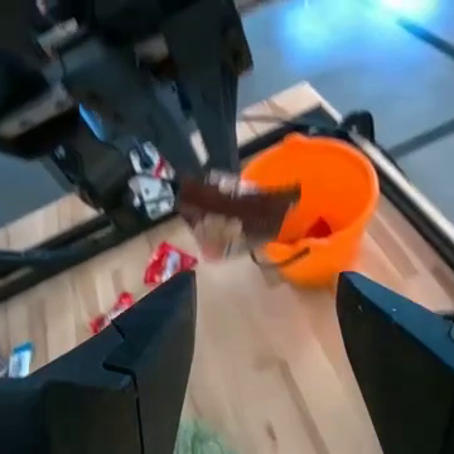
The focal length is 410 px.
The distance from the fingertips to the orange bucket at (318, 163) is 43 cm.
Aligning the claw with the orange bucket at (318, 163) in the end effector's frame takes 9 cm right and 6 cm down.
